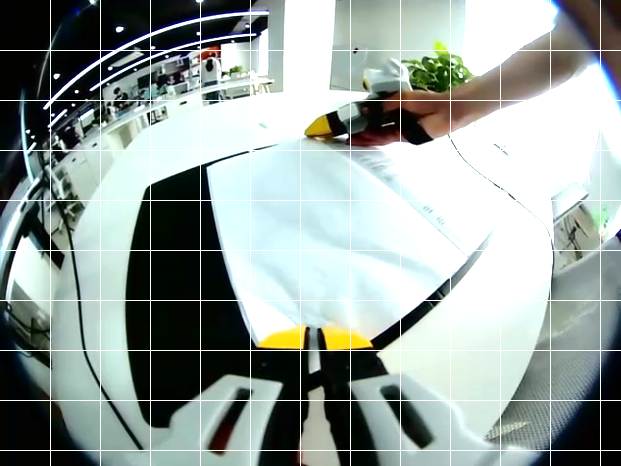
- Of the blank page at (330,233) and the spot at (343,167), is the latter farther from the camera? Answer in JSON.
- {"value": true}
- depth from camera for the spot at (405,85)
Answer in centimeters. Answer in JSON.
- {"value_cm": 21.5}
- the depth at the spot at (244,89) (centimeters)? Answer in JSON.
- {"value_cm": 299.6}
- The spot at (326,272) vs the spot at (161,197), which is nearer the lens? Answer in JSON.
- {"value": "spot at (326,272)"}
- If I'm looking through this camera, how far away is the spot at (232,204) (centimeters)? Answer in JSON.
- {"value_cm": 20.5}
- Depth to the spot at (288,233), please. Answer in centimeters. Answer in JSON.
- {"value_cm": 17.7}
